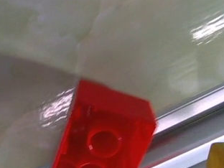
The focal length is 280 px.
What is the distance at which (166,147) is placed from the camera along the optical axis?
0.141 m

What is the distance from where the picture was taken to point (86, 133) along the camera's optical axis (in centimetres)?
11.2

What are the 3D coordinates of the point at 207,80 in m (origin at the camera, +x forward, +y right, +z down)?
(0.127, 0.041, -0.002)

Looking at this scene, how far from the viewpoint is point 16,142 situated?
13.7 cm

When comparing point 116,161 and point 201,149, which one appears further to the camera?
point 201,149

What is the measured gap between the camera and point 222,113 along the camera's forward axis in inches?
5.33

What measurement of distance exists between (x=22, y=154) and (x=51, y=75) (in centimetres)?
4.5

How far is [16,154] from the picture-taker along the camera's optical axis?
13.9 centimetres

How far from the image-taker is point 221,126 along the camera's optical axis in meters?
0.137

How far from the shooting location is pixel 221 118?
5.35 inches

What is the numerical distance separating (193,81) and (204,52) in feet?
0.045

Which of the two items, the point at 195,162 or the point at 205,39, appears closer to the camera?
the point at 205,39

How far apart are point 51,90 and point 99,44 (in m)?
0.031

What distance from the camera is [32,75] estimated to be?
0.407ft

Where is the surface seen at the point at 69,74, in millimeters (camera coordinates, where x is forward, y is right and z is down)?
(124, -19, -4)

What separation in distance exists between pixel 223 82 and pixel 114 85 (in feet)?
0.156

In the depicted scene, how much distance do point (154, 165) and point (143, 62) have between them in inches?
2.10

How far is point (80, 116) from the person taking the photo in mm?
109

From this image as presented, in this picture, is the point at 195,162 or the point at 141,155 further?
the point at 195,162

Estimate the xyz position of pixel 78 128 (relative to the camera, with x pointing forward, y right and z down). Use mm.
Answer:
(111, -13, 17)
